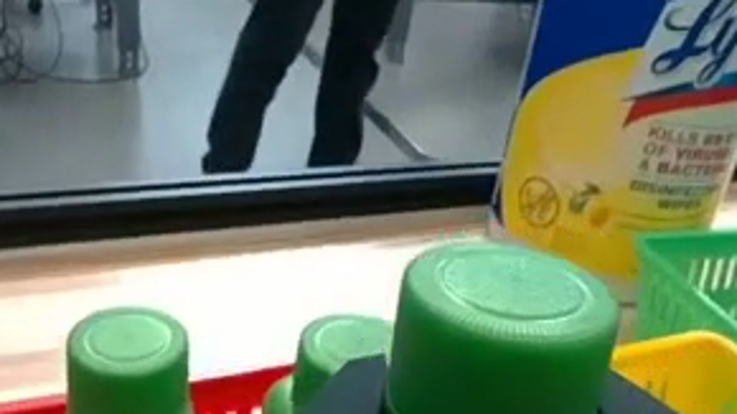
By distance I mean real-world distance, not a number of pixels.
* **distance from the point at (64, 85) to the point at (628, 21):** 318 centimeters
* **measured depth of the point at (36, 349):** 30 centimeters
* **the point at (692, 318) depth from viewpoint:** 29 centimeters
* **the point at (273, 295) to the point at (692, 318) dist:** 17 centimeters
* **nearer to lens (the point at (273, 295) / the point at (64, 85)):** the point at (273, 295)
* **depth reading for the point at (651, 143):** 35 centimeters
